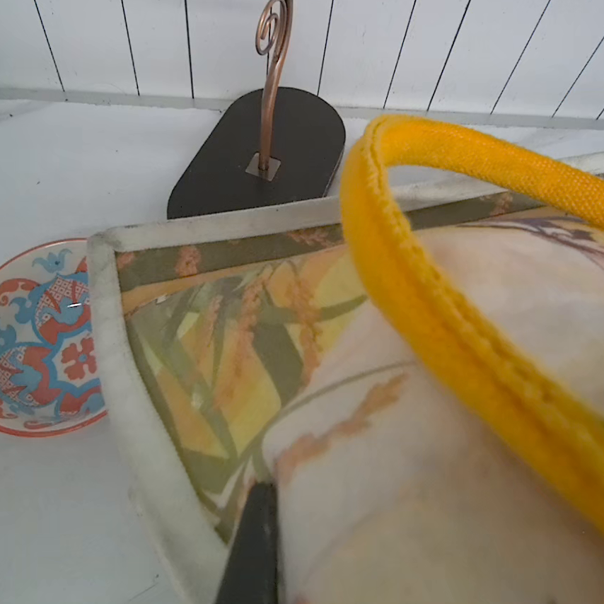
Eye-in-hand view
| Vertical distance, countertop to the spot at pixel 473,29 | 8.1 centimeters |
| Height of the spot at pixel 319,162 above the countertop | 2.2 centimeters |
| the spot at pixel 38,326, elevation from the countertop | 2.1 centimeters |
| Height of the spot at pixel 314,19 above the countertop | 8.0 centimeters |
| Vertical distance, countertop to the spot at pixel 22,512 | 0.0 centimeters |
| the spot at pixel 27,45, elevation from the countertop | 3.7 centimeters |
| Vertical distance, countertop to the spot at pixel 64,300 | 2.4 centimeters |
